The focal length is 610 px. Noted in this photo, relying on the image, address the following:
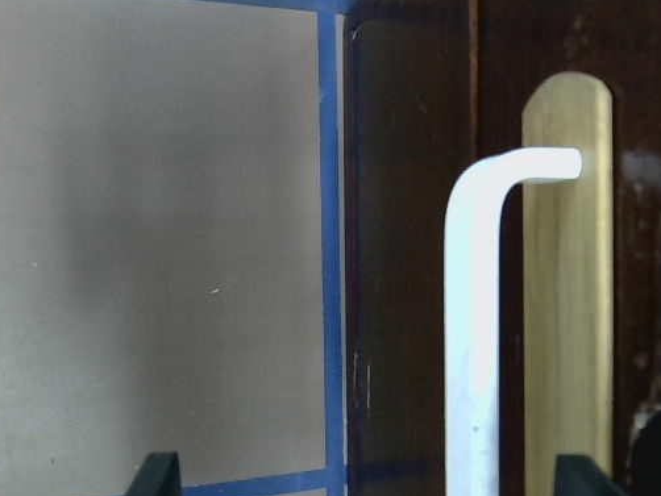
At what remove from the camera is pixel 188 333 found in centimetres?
28.3

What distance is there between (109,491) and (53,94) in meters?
0.18

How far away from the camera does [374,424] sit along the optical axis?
0.912ft

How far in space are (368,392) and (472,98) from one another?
0.14 metres

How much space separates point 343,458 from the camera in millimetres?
307

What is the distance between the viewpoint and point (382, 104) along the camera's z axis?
26.7 cm

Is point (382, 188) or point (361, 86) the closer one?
point (382, 188)

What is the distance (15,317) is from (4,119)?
0.09 meters

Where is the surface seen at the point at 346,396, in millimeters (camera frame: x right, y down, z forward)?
(8, 75, 308)

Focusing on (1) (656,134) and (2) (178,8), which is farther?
(2) (178,8)

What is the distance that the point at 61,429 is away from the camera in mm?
263

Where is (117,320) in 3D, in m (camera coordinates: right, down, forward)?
(-0.096, 0.033, 0.272)

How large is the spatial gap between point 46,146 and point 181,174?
5.9 centimetres

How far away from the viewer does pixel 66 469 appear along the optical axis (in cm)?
26.3

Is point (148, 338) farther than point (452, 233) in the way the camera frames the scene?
Yes

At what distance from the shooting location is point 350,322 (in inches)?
11.86

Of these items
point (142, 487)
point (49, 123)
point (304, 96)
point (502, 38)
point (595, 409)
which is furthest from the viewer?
point (304, 96)

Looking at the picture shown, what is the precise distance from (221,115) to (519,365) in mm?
184

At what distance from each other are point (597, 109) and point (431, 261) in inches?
3.62

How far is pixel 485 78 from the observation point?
0.20m

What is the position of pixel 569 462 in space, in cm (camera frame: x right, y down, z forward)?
(5.5, 4.9, 14.1)

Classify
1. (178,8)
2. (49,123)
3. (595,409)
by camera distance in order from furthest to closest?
1. (178,8)
2. (49,123)
3. (595,409)

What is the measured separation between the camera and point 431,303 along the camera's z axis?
9.05 inches
